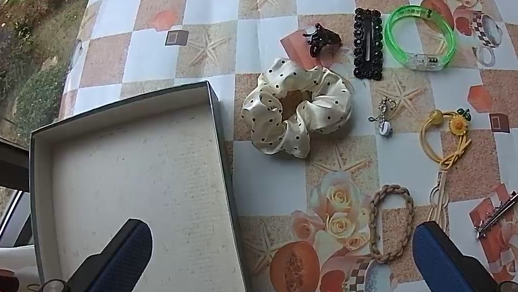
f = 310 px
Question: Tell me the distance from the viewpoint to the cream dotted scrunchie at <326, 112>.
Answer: 0.251 m

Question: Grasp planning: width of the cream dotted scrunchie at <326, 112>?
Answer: 0.064 m

